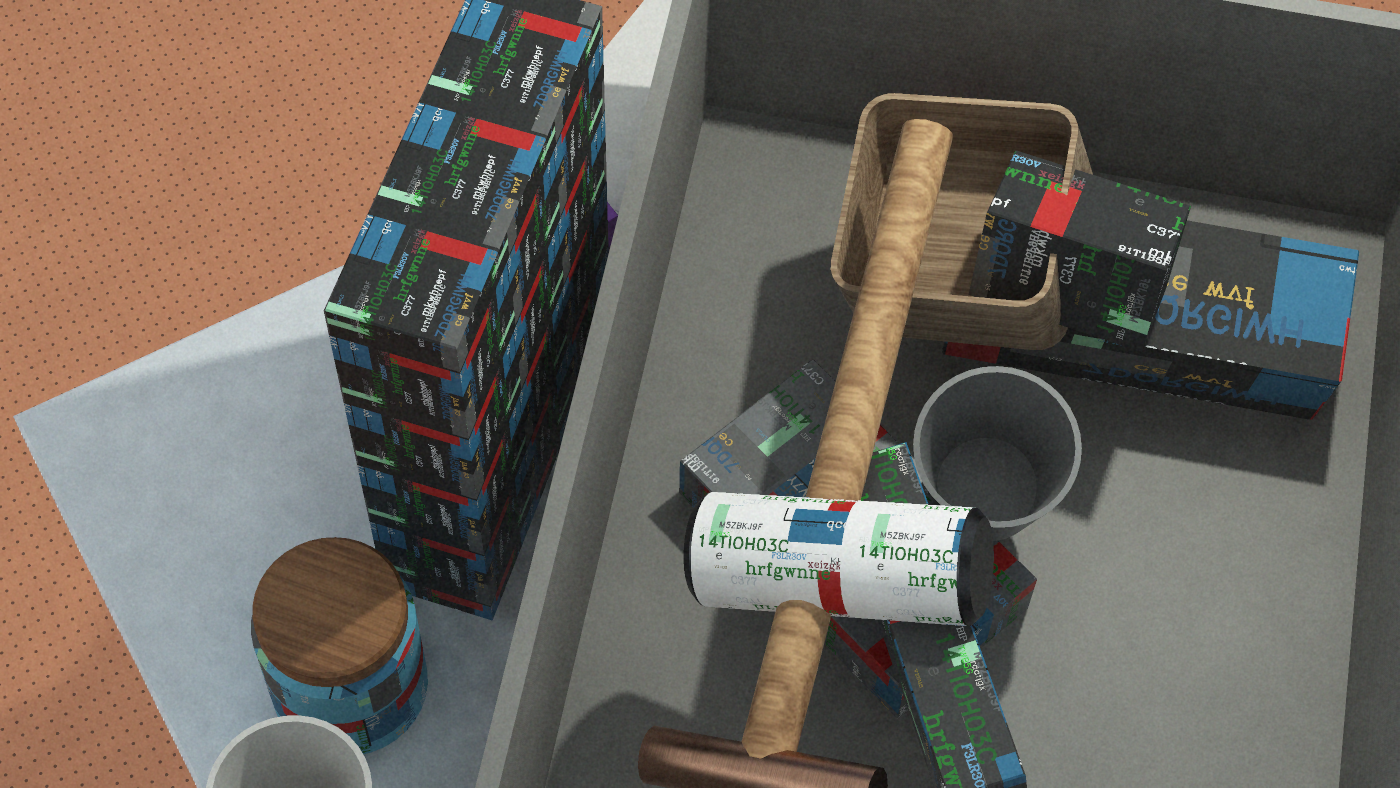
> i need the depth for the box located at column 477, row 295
1.08 m.
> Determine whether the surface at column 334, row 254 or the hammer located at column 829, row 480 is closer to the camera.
The hammer located at column 829, row 480.
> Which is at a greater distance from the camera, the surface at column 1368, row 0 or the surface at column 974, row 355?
The surface at column 1368, row 0.
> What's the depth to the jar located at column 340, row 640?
1.20 m.
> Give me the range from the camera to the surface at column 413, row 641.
1.22 m.
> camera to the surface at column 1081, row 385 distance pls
1.38 m.
